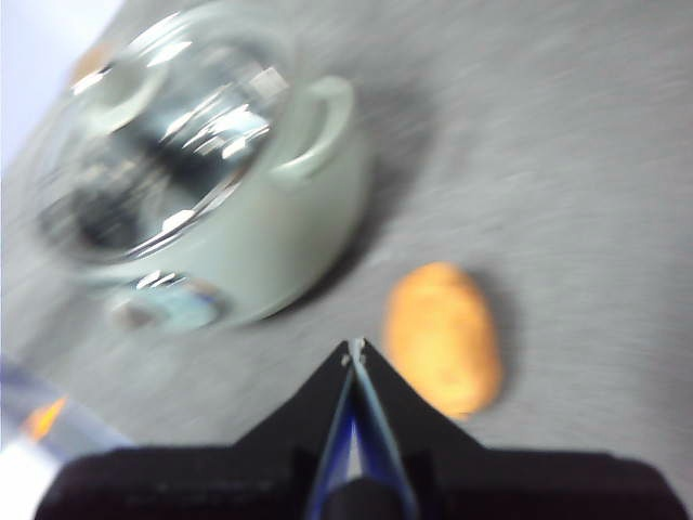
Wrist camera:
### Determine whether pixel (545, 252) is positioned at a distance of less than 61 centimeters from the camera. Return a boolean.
True

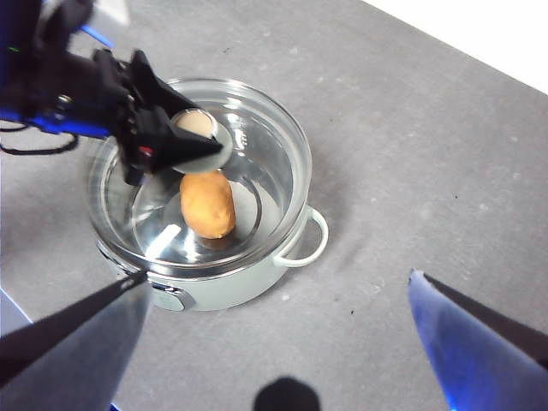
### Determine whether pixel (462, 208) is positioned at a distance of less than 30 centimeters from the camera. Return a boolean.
False

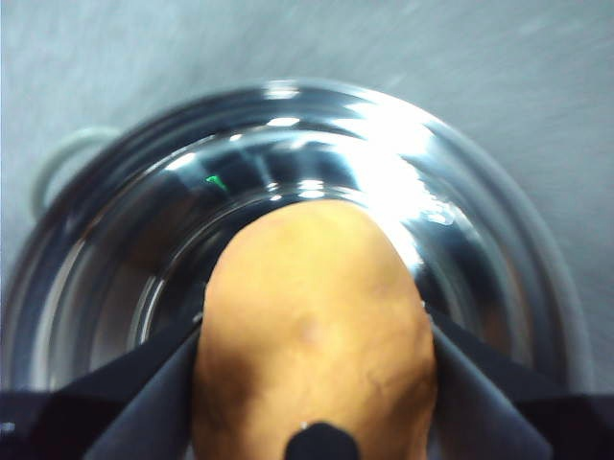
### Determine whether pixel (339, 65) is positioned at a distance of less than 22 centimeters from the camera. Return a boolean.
False

